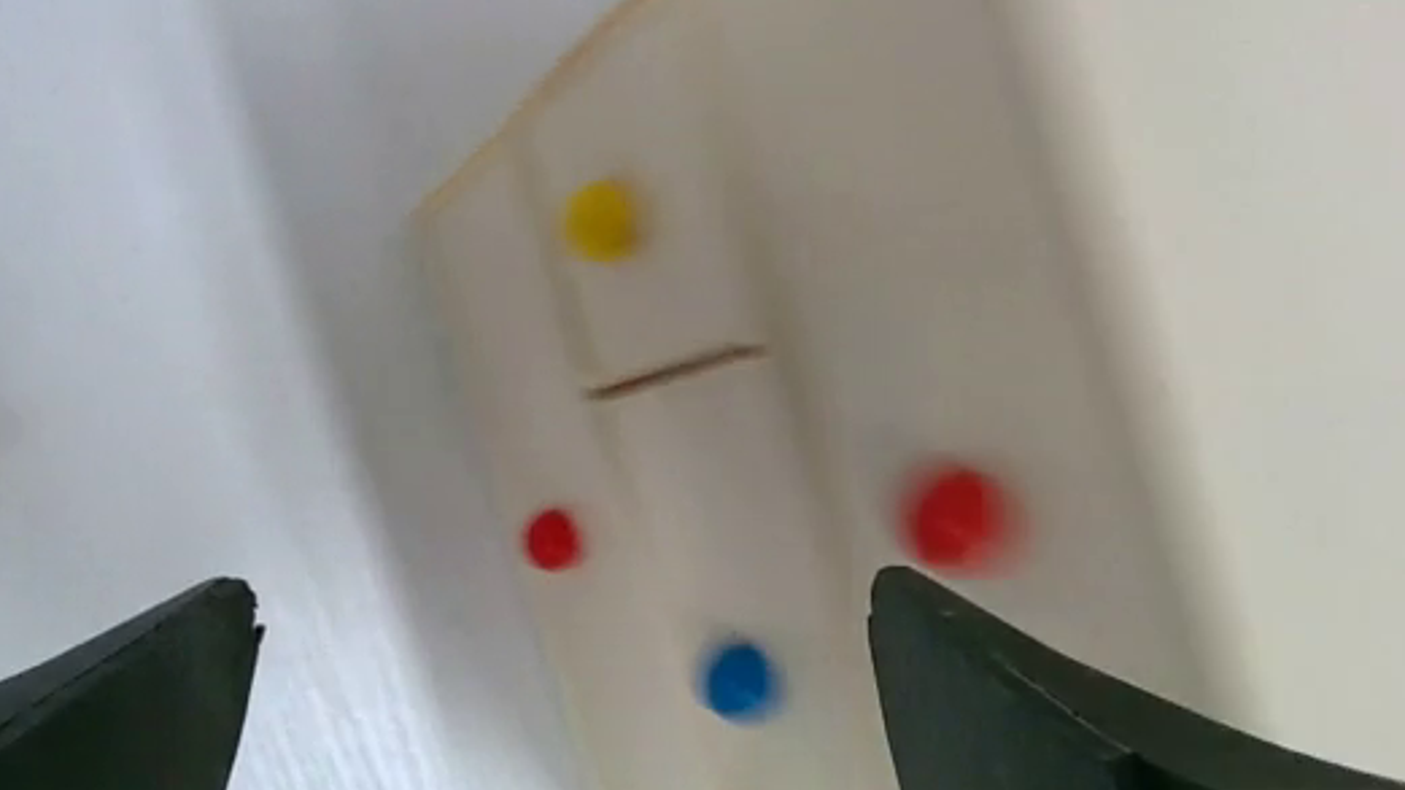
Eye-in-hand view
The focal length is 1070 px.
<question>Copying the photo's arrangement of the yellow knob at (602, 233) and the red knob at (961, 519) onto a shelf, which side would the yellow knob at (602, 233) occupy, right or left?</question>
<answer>left</answer>
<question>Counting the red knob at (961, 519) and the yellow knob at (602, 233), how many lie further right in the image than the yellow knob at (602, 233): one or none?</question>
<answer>one</answer>
